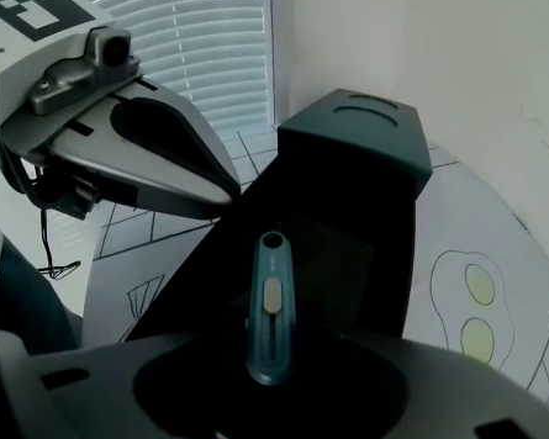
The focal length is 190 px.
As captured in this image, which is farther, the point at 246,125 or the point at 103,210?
the point at 246,125

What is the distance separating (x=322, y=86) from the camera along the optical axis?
33.3 cm

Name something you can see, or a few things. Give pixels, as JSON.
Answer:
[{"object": "teal utility knife", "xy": [269, 305]}]

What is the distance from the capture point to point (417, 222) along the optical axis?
6.98 inches

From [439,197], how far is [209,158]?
278 mm

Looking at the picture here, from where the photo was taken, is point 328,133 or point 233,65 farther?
point 233,65

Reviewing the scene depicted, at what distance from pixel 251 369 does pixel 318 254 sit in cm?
12.6

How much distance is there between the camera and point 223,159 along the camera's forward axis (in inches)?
4.55

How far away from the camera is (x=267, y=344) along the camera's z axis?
9.1 centimetres

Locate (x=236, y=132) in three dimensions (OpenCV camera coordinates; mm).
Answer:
(-72, -166, 335)

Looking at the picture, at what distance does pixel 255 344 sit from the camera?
0.295 feet

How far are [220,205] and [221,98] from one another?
320 mm

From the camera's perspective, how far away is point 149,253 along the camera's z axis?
0.163 meters

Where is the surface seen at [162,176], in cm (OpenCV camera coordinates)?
(-5.5, -2.2, 8.3)

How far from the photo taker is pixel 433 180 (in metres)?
0.227

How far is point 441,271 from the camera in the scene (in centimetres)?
13.8

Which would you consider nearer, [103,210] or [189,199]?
[189,199]

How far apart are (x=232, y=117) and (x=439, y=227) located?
0.391 metres
